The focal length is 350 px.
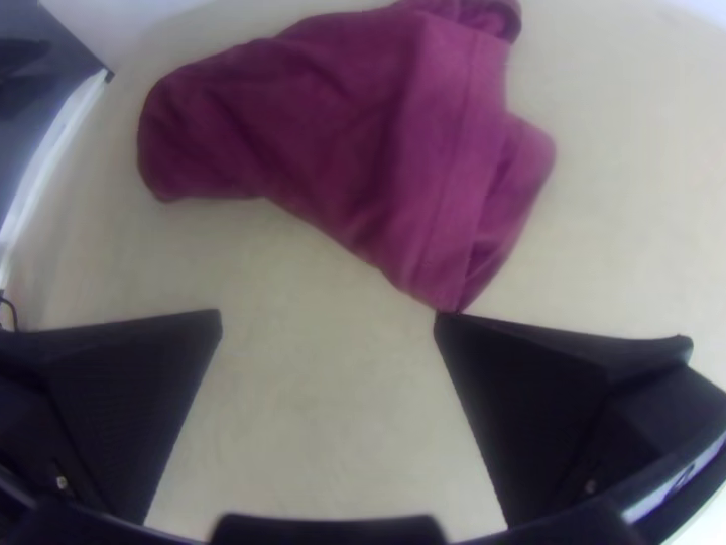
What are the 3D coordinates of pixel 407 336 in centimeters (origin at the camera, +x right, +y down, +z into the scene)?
(2.4, 3.5, 18.5)

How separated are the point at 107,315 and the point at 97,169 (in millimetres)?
249

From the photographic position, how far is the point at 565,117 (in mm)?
191

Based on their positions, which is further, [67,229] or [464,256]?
[67,229]

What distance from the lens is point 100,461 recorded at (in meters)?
0.05

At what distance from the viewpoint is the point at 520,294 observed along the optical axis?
172 millimetres

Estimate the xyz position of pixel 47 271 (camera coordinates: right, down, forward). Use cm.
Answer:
(-43.9, 1.6, 33.8)

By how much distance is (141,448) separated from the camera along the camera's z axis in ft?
0.20

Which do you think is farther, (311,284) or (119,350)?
(311,284)

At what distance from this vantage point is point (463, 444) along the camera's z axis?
0.16 m

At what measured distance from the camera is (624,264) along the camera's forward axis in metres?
0.16

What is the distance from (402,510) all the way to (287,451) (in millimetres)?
75

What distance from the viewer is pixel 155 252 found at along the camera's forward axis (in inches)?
10.47

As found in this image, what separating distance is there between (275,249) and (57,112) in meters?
1.07

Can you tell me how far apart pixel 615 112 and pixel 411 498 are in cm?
27.5

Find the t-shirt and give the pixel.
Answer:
[350, 141]

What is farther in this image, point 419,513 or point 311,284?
point 311,284

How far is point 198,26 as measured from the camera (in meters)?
0.42
